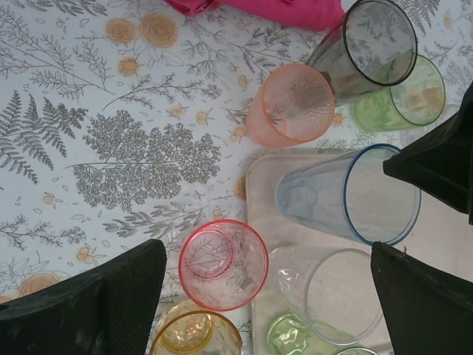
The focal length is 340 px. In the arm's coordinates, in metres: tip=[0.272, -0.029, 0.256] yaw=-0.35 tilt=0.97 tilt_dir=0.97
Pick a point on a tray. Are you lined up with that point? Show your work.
Tray: at (442, 239)
Where the gripper would land if lowered vertically: (196, 232)
Gap right in the image ≈ 0.368 m
Gap up in the image ≈ -0.015 m
Image right, in the arm's axes = (cos(yaw), sin(yaw)) = (cos(-0.35), sin(-0.35)) = (0.939, -0.343)
Image up, in the arm's axes = (-sin(yaw), cos(yaw)) = (0.343, 0.939)
Move = gap right * image right + gap up * image up = 0.368 * (0.939, -0.343) + (-0.015) * (0.343, 0.939) = (0.340, -0.140) m
Goal = tip + move = (0.272, -0.029) + (0.340, -0.140) = (0.612, -0.169) m
Distance to move = sqrt(0.340^2 + (-0.140)^2) = 0.368 m
Lined up (within 0.02 m)? 0.368 >= 0.02, so no
